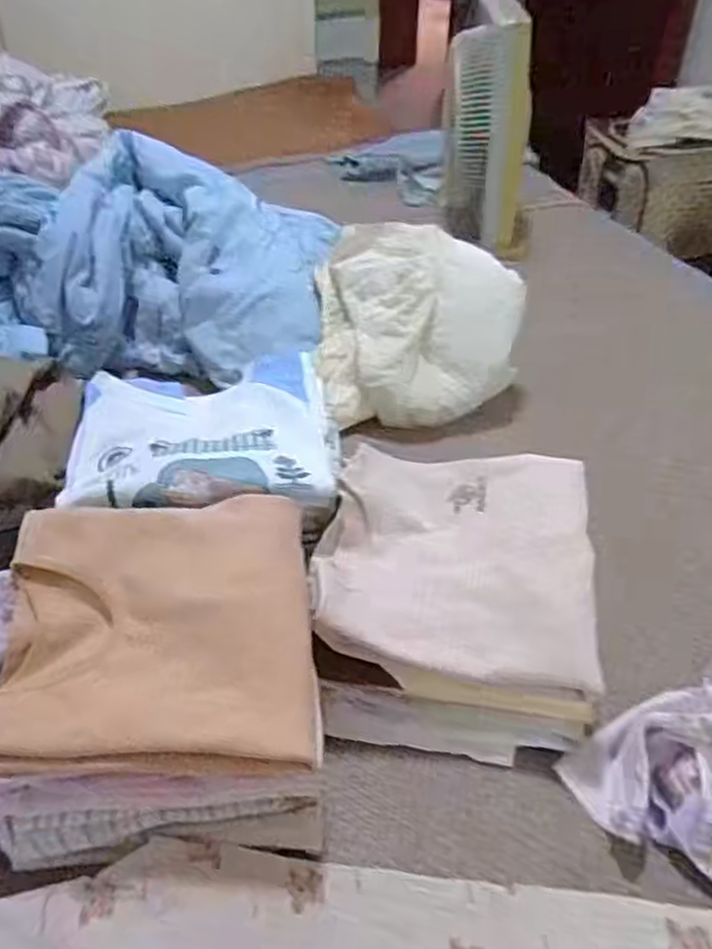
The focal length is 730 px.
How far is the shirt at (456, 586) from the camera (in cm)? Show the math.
Opposite edges: (309, 571), (594, 571)
Real size ~ 24.4 cm
Apparent size = 594 - 309 = 285 px
Distance = focal length * real size / apparent size = 730 * 24.4 / 285 = 62.5 cm
